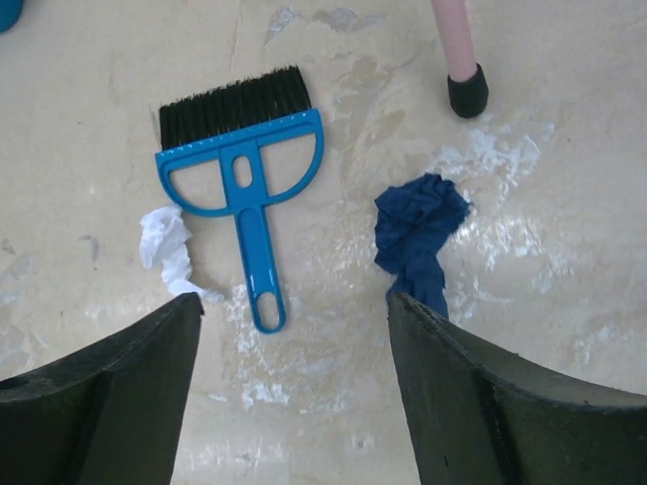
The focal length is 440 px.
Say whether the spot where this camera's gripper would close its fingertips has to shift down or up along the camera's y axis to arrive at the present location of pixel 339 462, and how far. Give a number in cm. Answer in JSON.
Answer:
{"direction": "down", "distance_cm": 9.8}

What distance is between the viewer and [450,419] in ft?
0.281

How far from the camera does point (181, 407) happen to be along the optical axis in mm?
122

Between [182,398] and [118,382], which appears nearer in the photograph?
[118,382]

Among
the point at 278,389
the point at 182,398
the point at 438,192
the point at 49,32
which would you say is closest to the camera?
the point at 182,398

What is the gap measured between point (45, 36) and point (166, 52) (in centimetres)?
9.9

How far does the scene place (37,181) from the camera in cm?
29.5

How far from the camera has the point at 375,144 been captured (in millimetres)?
259

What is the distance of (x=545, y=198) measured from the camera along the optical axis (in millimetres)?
243

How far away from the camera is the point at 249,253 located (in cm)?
26.3

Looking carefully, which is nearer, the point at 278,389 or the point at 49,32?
the point at 278,389

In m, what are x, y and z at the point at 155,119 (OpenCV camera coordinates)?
(-0.111, -0.081, 0.284)

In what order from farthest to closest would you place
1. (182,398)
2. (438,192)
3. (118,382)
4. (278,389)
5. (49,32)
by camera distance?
1. (49,32)
2. (278,389)
3. (438,192)
4. (182,398)
5. (118,382)

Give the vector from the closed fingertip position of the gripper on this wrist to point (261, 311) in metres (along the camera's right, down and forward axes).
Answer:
(-0.026, 0.014, 0.115)

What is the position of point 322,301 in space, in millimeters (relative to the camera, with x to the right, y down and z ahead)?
(-1, 35, 257)

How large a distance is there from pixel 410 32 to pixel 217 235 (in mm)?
167

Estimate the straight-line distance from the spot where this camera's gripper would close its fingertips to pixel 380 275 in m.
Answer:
0.115

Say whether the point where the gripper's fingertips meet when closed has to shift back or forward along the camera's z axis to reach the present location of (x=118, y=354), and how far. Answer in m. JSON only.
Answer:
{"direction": "back", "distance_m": 0.061}

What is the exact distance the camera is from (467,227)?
248mm

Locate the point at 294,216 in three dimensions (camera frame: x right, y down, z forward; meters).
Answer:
(-0.018, -0.015, 0.264)

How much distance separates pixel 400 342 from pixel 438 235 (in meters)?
0.123

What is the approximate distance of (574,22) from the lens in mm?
247

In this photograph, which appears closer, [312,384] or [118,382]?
[118,382]

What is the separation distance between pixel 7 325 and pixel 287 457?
215 millimetres

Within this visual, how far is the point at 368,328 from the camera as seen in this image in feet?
0.828

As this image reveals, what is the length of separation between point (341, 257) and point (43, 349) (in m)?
0.213

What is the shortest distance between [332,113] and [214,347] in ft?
0.521
